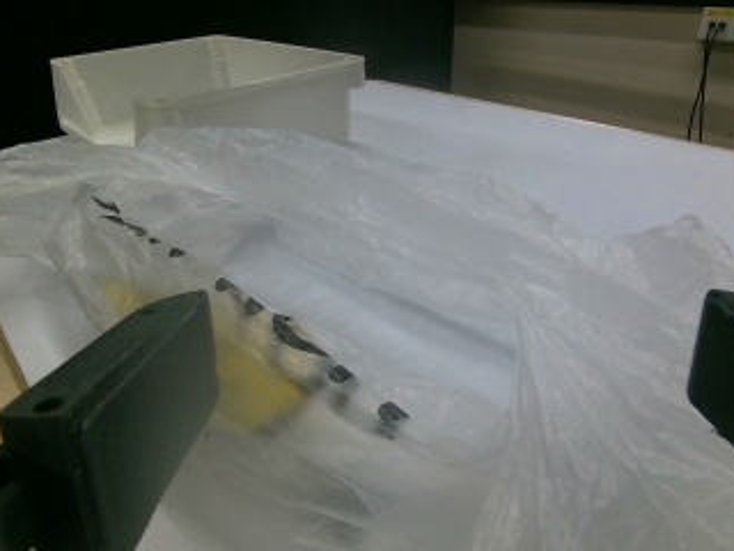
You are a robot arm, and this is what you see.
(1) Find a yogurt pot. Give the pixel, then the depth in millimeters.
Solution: Yogurt pot not found.
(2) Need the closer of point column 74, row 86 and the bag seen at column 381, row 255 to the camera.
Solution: bag seen at column 381, row 255
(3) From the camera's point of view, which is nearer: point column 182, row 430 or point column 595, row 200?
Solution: point column 182, row 430
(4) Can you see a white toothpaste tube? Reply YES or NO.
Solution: NO.
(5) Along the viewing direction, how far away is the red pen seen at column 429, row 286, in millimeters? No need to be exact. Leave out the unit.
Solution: Red pen not found.
